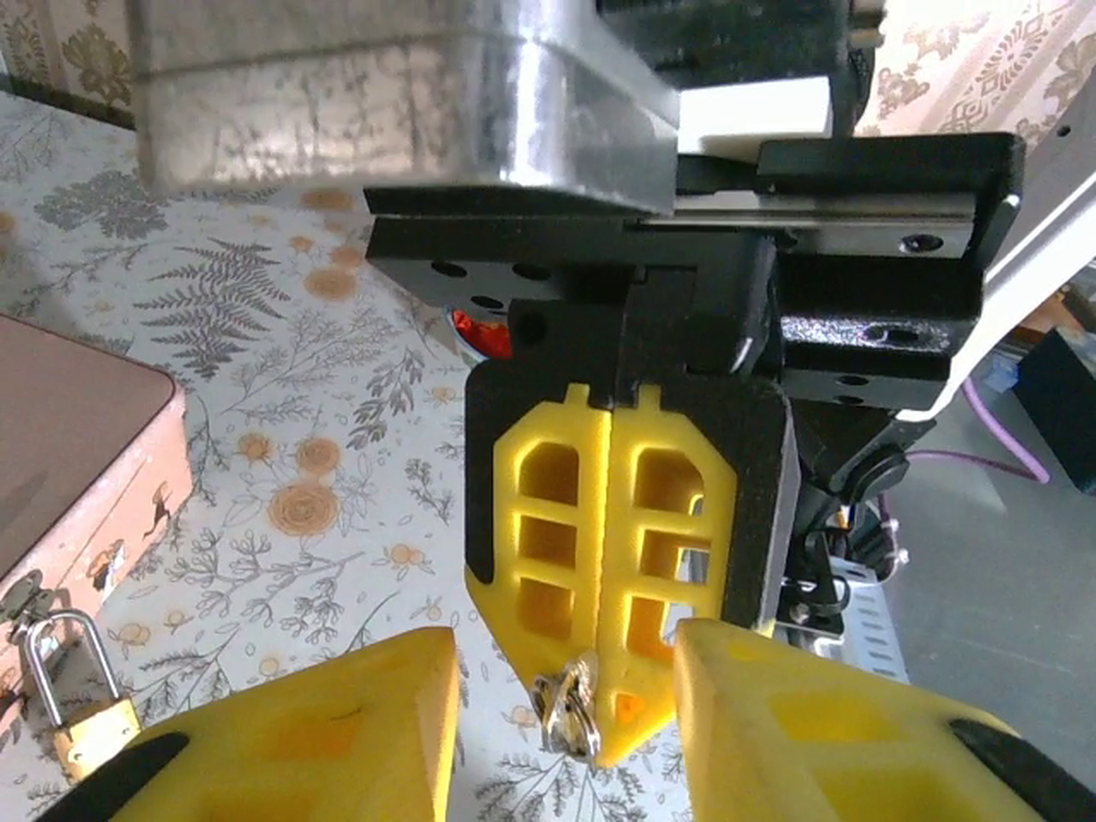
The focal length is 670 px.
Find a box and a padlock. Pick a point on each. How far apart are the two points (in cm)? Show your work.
Box: pixel (93, 437), depth ≈ 30.1 cm
Padlock: pixel (100, 728), depth ≈ 28.3 cm
Difference across the image ≈ 12.5 cm
Depth difference = 30.1 − 28.3 = 1.8 cm
Distance = √(difference across the image² + depth difference²) = √(12.5² + 1.8²) = 12.6 cm
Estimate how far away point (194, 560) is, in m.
0.363
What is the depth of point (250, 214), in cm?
57.6
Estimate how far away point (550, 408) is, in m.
0.105
